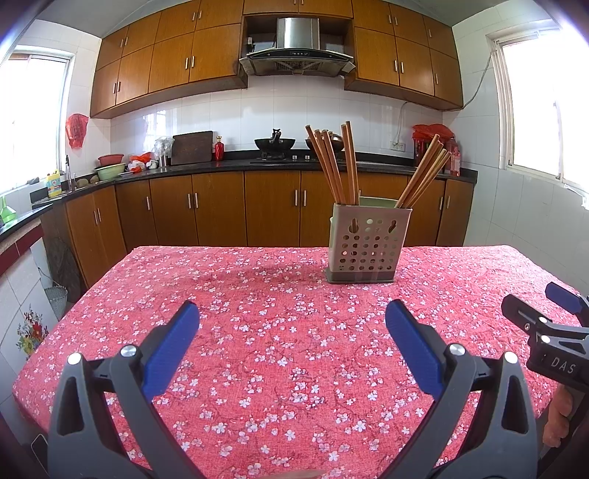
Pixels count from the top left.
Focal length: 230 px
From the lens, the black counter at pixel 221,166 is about 56 inches away.
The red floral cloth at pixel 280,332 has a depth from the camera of 11 inches.
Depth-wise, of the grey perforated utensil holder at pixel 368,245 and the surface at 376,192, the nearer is the grey perforated utensil holder at pixel 368,245.
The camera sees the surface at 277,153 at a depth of 62 inches.
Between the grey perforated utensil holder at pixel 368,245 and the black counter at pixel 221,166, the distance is 52 inches.
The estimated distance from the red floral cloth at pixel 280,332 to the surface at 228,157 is 73 inches.
